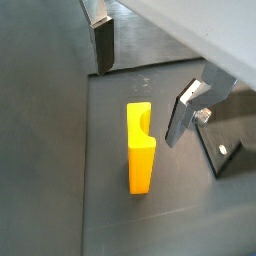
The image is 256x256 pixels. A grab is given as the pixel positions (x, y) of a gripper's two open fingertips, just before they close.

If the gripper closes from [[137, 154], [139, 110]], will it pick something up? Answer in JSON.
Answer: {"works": false, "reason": "finger_hits_object"}

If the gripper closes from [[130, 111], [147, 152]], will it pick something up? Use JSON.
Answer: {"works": false, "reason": "finger_hits_object"}

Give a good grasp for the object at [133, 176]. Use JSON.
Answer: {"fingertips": [[121, 178], [151, 114]]}

